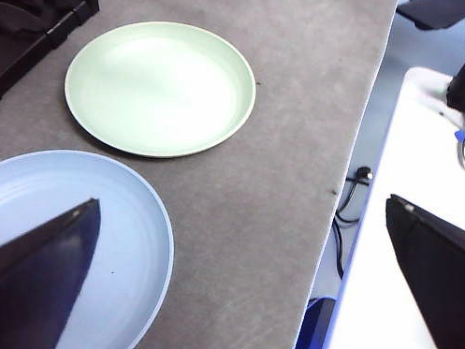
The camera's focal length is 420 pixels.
Lateral offset, tool tip to the round pale green plate at 156,89?
A. 9.8 cm right
B. 9.8 cm left
=> B. 9.8 cm left
Along the tool's pointing axis, how far past the tip is the round pale green plate at 156,89?
A. 34.7 cm
B. 16.9 cm
C. 8.3 cm
=> A. 34.7 cm
